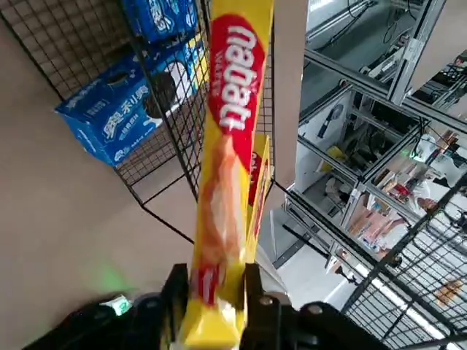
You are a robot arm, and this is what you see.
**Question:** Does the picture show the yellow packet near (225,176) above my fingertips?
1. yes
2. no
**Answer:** 1

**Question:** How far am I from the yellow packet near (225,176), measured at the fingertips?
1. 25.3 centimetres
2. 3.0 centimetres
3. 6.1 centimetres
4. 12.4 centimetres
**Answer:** 3

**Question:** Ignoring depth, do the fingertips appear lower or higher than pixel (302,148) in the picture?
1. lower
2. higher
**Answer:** 1

